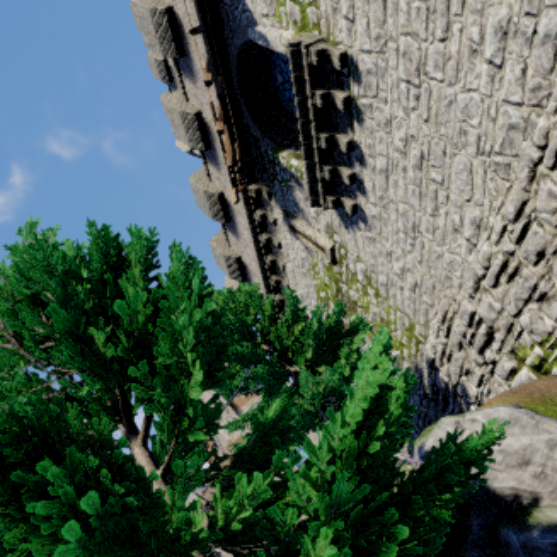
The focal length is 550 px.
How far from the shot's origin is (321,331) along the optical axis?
43.3ft

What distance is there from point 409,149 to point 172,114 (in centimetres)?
1052

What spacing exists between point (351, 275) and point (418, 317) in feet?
8.99

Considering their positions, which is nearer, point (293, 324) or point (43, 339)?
point (43, 339)

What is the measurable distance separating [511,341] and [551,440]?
16.0ft

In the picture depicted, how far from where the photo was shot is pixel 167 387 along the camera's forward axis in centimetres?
376

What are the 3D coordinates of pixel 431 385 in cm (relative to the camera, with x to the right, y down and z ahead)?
(414, 294, 1425)

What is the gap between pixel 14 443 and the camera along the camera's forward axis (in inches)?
100.0

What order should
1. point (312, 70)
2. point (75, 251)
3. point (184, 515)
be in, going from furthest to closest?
point (312, 70)
point (75, 251)
point (184, 515)

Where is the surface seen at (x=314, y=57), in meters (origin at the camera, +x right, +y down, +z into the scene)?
(0.77, -4.53, 12.09)

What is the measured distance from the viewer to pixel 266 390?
12.9 m

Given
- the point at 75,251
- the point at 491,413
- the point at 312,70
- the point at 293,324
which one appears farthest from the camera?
the point at 293,324

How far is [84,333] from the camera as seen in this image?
4.06 m

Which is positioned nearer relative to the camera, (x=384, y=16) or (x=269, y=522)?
(x=269, y=522)

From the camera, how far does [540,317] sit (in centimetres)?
951

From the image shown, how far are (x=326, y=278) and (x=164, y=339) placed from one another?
14.3m

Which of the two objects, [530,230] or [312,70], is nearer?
[530,230]

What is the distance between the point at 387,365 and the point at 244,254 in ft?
64.1

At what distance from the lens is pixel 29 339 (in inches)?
173

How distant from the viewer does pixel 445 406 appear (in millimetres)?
14026

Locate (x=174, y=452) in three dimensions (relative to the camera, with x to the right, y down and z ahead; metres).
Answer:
(-0.74, 1.24, 3.77)

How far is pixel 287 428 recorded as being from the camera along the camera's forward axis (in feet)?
15.1

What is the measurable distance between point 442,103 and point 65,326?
8.42m
